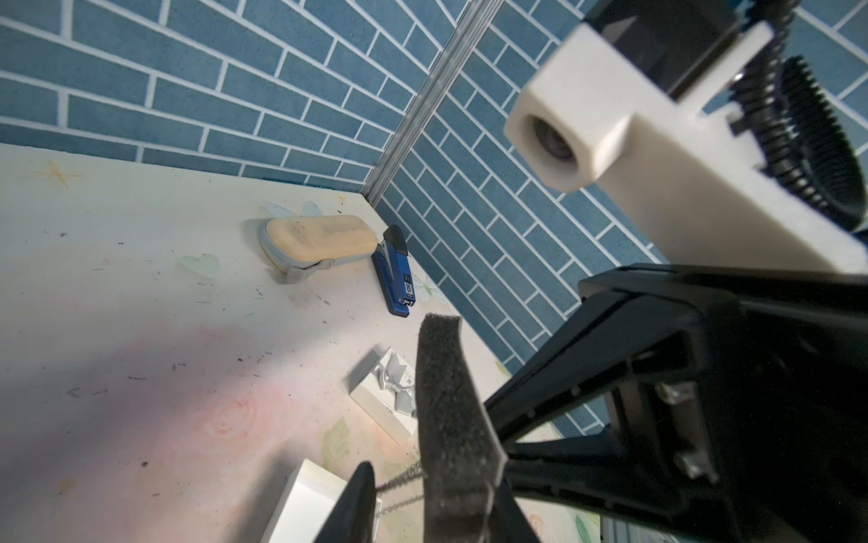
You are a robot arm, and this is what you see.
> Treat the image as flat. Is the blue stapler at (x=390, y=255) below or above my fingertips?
above
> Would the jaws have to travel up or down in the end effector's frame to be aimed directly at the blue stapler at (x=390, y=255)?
down
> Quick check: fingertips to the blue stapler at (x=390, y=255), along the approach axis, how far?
approximately 403 mm
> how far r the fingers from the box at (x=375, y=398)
approximately 230 mm
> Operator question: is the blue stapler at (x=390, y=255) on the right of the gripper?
no
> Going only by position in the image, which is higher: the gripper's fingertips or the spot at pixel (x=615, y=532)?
the gripper's fingertips
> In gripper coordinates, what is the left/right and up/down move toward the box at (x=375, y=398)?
50 mm to the left and 146 mm down
